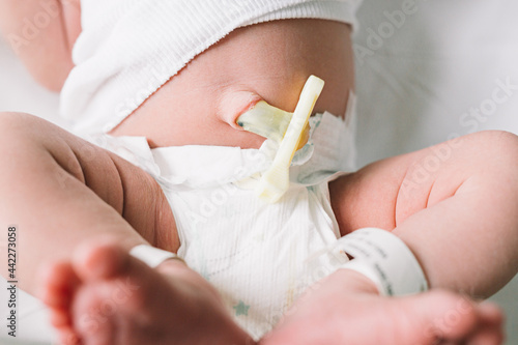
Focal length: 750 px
1. Tell me the distance from the camera to the white diaper. Measure in centimetres. Round it.
35
